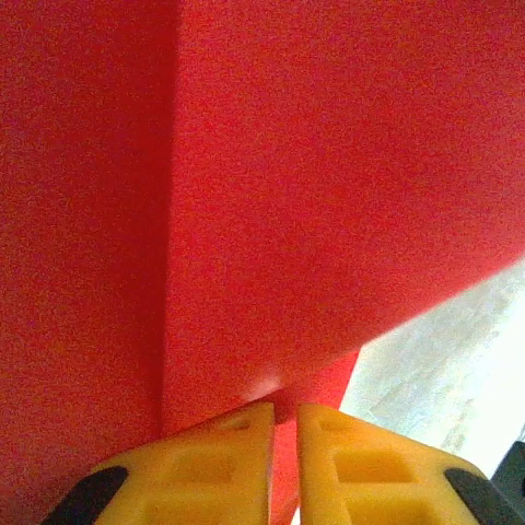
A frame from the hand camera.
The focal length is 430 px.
Moving straight along its axis, the tool tip reaches the level of the paper @ (354,164) after 11 mm.
For a straight-on approach to the paper @ (354,164), shift the end effector 13 mm to the right and 54 mm up.
